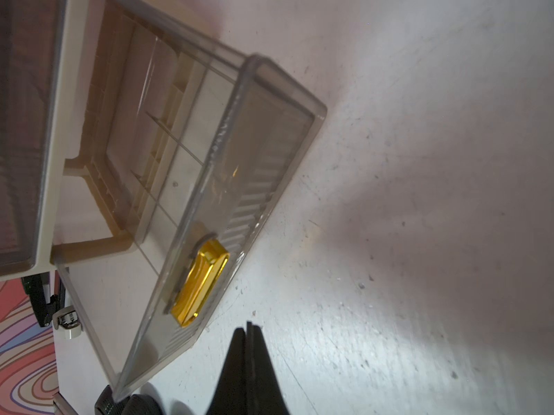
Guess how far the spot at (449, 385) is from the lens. about 11.5 cm
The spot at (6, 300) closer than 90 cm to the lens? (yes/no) yes
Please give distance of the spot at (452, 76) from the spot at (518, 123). about 2.9 cm
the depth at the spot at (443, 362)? about 11.5 cm
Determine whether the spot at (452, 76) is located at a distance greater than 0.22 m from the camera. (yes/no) no
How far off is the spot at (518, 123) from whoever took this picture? about 9.9 cm
